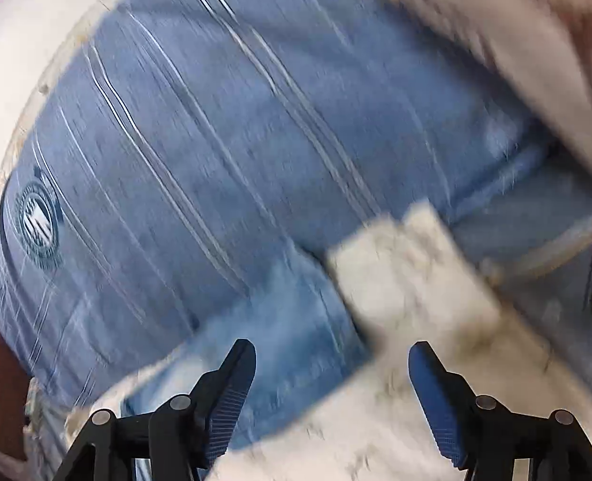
Is the spot at (295, 184) more than 37 centimeters from where the picture was taken?
no
How far does the spot at (361, 294) sit from the spot at (499, 89) (cm)?
22.7 centimeters
Of the spot at (390, 371) and the spot at (455, 110), which sits deeper in the scene?
the spot at (455, 110)
Tell me how far it is between the spot at (554, 181) and the spot at (295, 184). In cm, please.
25.5 centimeters
What's the camera depth reading for the spot at (361, 294) (cm)?
23.1 centimeters
